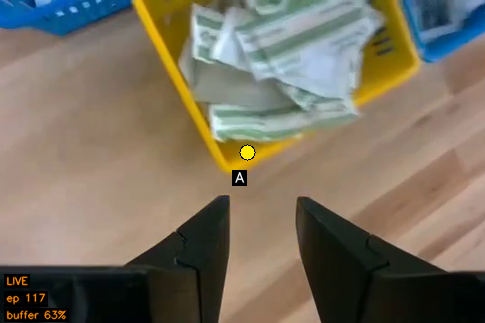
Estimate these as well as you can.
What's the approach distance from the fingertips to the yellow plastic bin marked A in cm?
6.6

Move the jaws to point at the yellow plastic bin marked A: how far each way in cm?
left 0.6, then up 0.3

